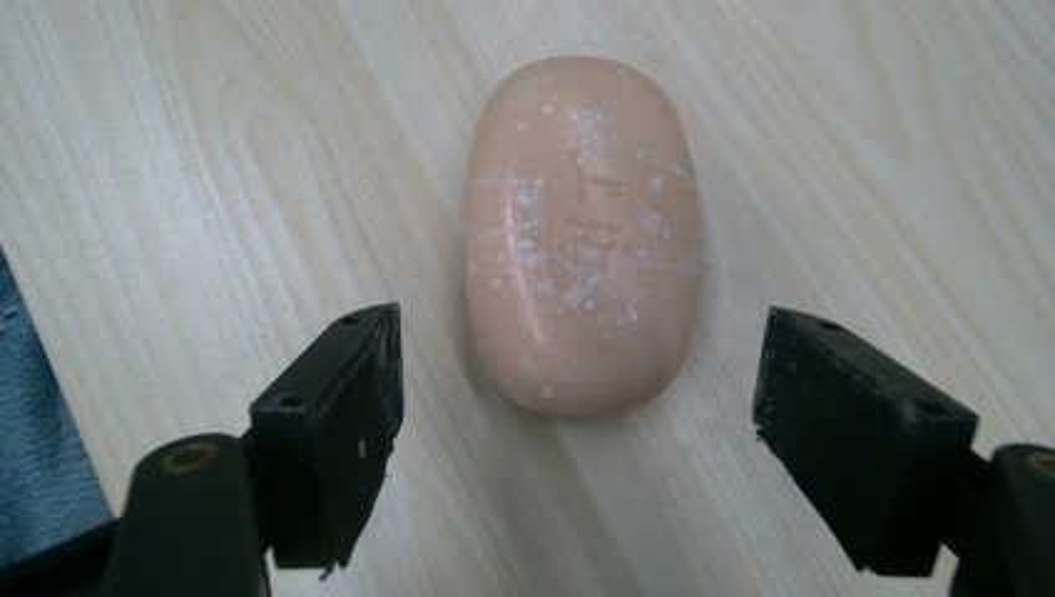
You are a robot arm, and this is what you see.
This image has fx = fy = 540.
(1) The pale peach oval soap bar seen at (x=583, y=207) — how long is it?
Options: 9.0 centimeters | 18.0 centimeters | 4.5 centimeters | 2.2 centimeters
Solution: 9.0 centimeters
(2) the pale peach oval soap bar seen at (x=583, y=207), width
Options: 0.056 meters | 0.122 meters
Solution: 0.056 meters
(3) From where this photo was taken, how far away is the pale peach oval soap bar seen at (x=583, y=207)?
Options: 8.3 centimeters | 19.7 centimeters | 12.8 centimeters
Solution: 12.8 centimeters
